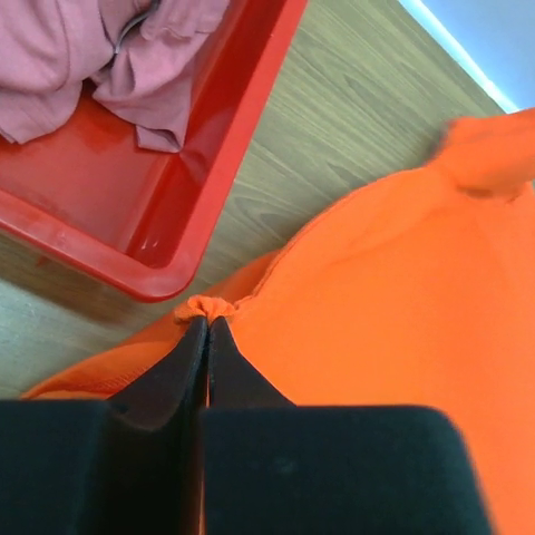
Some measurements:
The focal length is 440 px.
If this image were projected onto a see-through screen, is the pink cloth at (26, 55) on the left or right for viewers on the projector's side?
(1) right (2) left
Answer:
2
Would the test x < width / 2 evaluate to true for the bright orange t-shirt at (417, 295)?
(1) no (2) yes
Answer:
1
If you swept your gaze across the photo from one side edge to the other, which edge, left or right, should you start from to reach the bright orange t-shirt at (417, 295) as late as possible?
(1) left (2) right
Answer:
1
